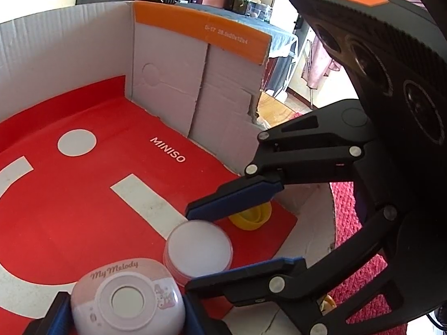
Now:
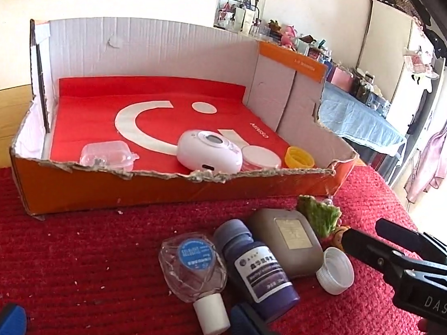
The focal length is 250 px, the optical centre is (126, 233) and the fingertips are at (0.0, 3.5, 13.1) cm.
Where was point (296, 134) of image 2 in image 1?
[223, 139]
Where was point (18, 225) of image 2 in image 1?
out of view
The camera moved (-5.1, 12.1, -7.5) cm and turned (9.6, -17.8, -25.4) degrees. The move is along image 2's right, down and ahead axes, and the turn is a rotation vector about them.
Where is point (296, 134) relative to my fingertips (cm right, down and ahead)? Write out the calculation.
In image 1: (223, 139)
Lens distortion: too large to triangulate
Estimated depth: about 22.7 cm
Right of the camera: about 20.0 cm
Down from the camera: about -11.7 cm
Offset = (right, down, depth) - fingertips = (20.0, -11.7, 22.7) - (0.0, 3.5, 13.1) = (20.0, -15.2, 9.6) cm
Between the fingers? no
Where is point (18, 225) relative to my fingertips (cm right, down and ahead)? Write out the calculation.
In image 1: out of view, so can't triangulate
Estimated depth: about 14.9 cm
Right of the camera: about -6.9 cm
Down from the camera: about -0.5 cm
Offset = (right, down, depth) - fingertips = (-6.9, -0.5, 14.9) - (0.0, 3.5, 13.1) = (-6.9, -4.0, 1.8) cm
Between the fingers? no
